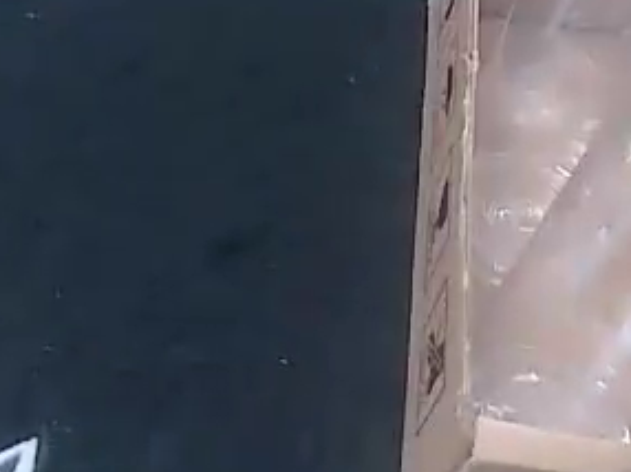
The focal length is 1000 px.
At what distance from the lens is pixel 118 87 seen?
9.95 inches

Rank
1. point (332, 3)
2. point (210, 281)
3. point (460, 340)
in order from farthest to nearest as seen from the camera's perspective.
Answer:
1. point (332, 3)
2. point (210, 281)
3. point (460, 340)

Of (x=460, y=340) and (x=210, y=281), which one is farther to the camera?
(x=210, y=281)

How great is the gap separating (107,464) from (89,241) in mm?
54

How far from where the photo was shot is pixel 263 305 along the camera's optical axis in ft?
0.745

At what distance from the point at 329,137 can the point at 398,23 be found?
0.043m

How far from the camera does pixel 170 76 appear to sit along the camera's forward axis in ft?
0.844

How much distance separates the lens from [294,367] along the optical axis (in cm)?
22.1

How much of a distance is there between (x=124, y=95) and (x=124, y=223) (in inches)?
1.50

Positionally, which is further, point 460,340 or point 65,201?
point 65,201

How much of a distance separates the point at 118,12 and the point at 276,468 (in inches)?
5.13

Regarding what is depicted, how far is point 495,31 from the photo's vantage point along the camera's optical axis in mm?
272

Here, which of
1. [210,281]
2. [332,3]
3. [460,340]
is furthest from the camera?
[332,3]

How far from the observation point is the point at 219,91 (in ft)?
0.843

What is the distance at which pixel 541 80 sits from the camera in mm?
266

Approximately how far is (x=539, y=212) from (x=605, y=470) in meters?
0.087

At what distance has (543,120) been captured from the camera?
0.260 metres

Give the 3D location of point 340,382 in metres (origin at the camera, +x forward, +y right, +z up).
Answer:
(0.221, 0.005, -0.032)

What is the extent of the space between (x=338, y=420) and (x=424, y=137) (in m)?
0.075

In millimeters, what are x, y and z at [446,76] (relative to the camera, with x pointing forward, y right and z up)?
(239, 29, 36)

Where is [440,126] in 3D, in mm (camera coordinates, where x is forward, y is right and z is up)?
(237, 28, 25)

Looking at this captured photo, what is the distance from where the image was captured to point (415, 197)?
249 mm
